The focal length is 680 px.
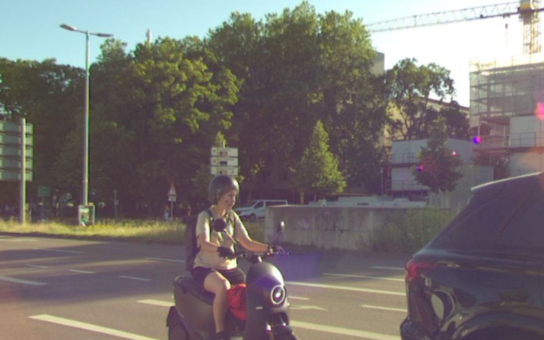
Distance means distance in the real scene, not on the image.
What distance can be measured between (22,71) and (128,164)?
2454 cm

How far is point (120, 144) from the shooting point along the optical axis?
61.3 m

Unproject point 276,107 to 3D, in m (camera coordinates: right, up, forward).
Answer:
(0.64, 6.51, 73.75)

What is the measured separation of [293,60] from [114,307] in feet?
232

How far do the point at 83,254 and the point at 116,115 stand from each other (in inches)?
1786

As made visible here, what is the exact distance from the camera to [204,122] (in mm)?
64001

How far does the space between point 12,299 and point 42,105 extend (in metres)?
71.2

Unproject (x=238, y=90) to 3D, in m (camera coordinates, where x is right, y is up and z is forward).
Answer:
(-3.28, 7.94, 70.77)

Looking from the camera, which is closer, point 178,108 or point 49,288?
point 49,288

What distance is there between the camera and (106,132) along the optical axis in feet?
206

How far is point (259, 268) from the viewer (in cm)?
550

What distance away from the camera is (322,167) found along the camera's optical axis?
133 feet

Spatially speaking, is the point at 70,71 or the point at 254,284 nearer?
the point at 254,284

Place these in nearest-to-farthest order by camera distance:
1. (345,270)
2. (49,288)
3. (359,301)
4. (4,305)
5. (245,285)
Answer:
1. (245,285)
2. (359,301)
3. (4,305)
4. (49,288)
5. (345,270)

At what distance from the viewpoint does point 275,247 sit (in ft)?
19.1

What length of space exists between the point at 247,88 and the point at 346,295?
71273 millimetres

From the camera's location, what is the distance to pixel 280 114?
244ft

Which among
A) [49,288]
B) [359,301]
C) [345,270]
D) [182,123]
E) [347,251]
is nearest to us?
[359,301]

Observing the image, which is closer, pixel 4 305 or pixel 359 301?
pixel 359 301

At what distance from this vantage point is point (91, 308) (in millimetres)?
9762

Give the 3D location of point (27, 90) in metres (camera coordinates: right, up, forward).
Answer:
(-26.91, 8.54, 79.10)

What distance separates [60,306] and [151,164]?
53542mm

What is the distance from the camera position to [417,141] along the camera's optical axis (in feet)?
233
